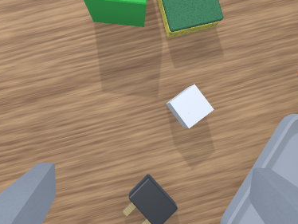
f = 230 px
<question>Hey, is the hand aimed at the block at (189,106) to within about 0.019 m? Write 1 for yes and 0 for no.</question>
<answer>0</answer>
<question>how far ahead along the gripper direction is the block at (189,106)</question>
<answer>Roughly 0.124 m ahead of the tips.</answer>
<question>How far is the charger from the tool's pointing line, up or down, in the wrist camera image?</question>
<answer>Roughly 0.097 m down.</answer>
